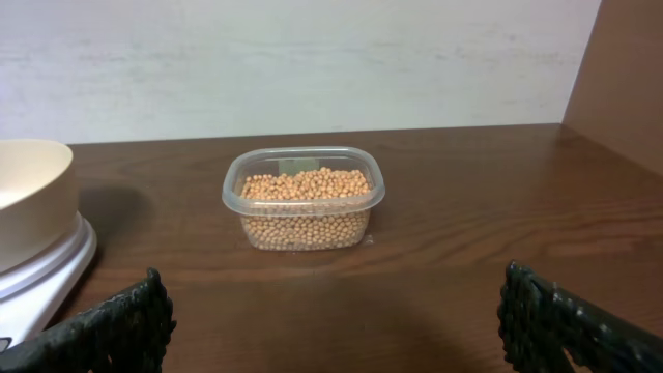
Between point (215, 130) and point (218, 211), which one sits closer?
point (218, 211)

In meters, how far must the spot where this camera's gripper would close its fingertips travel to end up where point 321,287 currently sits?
0.224

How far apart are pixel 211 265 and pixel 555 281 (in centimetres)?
33.0

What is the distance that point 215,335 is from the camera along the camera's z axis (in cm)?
26.9

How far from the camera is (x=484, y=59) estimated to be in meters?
0.587

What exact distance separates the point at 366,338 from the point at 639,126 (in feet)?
1.846

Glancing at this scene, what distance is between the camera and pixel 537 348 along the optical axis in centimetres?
7.3

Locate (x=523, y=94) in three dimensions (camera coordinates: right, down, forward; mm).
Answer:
(368, -170, 629)

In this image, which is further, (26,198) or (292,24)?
(292,24)

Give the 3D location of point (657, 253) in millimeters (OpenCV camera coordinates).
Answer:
(339, 71, 344)

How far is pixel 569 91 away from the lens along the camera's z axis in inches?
25.07

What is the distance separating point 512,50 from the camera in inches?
23.01

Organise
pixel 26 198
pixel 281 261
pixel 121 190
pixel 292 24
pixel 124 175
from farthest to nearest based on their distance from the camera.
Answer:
pixel 292 24 → pixel 124 175 → pixel 121 190 → pixel 281 261 → pixel 26 198

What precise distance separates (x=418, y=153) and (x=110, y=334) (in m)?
0.514

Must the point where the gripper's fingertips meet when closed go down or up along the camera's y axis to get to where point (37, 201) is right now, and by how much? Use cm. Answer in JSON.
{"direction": "up", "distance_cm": 2.2}

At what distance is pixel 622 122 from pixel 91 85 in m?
0.862

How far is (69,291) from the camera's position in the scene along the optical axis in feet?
0.969

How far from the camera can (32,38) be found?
490mm

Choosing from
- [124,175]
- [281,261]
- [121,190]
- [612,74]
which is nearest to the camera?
[281,261]

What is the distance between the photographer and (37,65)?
50.9 centimetres

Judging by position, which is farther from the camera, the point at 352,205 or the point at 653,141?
the point at 653,141

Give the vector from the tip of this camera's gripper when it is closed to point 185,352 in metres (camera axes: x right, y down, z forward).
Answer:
(-0.109, 0.094, 0.162)

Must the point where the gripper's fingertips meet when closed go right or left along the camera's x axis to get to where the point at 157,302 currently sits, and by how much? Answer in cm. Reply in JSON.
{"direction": "left", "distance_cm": 4.6}

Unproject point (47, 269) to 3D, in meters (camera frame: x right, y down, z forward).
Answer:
(-0.241, 0.073, 0.285)

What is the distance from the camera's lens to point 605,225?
382 mm

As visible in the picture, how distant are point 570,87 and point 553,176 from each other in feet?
0.885

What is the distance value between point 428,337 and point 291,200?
15.9cm
